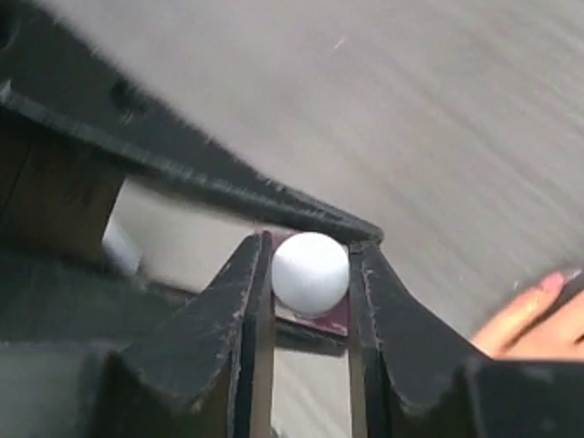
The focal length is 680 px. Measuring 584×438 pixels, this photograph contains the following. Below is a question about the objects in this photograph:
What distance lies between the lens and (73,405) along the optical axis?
0.122 ft

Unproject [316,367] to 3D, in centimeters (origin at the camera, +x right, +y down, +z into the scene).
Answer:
(1.6, 9.6, 44.4)

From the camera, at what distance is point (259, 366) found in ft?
0.316

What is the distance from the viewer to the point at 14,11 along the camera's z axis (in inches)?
4.67

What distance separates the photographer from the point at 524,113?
0.413 m

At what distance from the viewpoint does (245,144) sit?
48.8cm

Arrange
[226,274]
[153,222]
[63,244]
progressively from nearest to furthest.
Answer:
[226,274] < [63,244] < [153,222]

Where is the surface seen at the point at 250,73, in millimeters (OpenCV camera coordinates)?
(-30, -107, 494)

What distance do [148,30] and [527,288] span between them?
347 mm

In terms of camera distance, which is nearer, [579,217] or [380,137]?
[579,217]

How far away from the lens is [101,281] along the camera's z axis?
142 mm

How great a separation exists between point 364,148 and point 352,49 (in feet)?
0.236

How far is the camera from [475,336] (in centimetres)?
38.8

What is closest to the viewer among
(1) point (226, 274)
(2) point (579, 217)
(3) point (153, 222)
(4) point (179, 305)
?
(1) point (226, 274)

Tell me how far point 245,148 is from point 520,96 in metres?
0.193

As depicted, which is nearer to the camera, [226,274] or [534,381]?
[534,381]

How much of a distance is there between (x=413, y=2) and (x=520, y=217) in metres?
0.164

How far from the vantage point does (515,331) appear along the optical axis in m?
0.379

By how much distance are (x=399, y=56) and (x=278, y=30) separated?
96 mm

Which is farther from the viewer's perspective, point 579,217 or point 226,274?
point 579,217

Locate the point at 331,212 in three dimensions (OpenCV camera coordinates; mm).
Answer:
(10, -2, 172)

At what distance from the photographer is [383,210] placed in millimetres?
440

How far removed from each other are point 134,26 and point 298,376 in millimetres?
304
